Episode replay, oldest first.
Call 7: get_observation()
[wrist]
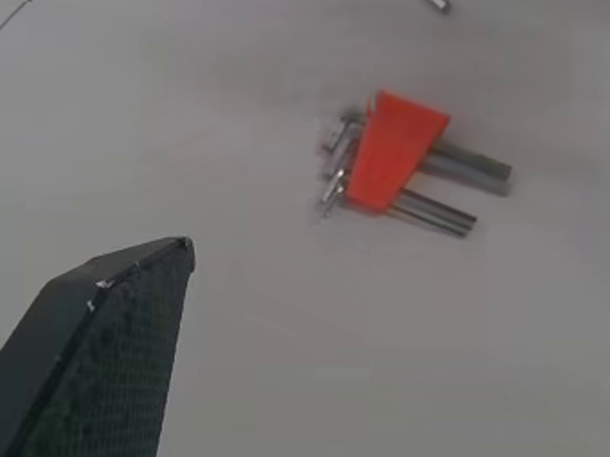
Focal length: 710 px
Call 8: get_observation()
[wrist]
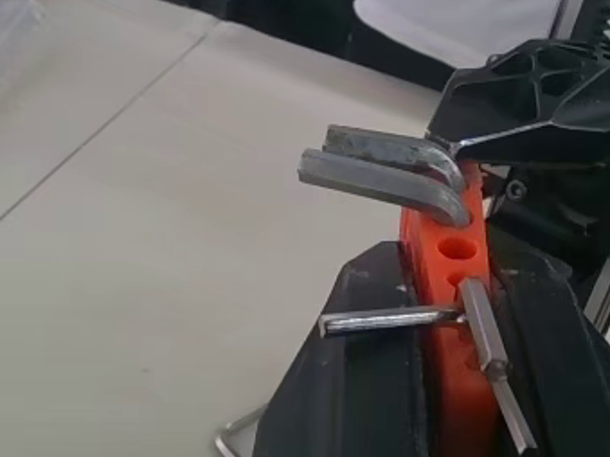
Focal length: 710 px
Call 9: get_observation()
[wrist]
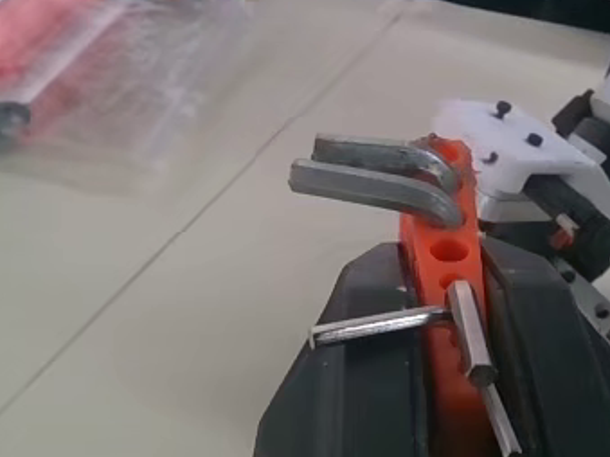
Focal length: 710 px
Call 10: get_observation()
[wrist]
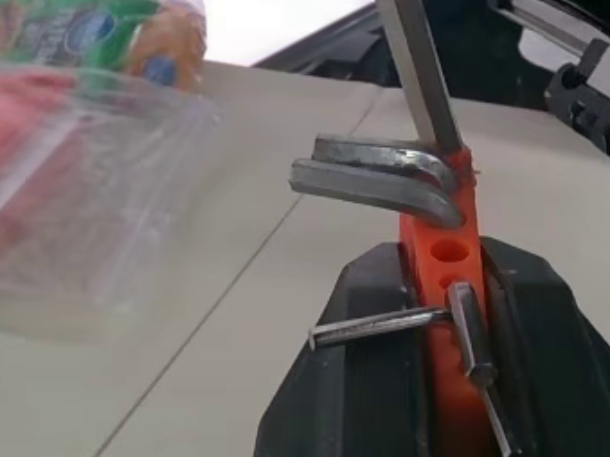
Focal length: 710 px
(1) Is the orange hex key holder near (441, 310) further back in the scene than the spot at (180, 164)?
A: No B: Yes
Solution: A
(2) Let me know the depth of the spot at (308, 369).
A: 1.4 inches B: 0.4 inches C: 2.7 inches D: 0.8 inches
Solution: C
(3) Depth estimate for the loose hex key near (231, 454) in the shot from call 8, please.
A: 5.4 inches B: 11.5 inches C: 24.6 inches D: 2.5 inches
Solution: B
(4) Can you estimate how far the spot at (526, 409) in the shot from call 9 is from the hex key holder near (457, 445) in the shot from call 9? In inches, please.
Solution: 0.4 inches.
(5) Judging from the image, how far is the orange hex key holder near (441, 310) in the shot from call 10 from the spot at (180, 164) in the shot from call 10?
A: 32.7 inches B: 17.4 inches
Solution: B
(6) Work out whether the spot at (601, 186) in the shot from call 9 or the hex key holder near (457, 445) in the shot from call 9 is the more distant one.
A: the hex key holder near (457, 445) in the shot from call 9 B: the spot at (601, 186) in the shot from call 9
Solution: B
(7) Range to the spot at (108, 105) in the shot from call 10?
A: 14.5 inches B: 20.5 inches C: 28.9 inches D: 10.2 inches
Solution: B
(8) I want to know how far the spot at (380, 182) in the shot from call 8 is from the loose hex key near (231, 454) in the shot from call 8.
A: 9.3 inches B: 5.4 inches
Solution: A
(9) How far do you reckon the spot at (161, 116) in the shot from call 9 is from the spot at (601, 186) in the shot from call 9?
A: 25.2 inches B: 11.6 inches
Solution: B
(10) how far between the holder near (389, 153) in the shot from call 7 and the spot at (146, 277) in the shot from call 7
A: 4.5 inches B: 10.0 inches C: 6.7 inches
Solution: C
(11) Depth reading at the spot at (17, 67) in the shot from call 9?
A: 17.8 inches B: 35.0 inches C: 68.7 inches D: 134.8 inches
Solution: A
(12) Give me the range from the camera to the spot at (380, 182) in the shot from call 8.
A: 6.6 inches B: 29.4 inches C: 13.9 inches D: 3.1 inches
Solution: D
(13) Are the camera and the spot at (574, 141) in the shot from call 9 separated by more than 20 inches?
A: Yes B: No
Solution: B
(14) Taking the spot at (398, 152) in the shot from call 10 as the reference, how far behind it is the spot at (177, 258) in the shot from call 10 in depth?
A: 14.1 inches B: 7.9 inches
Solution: A
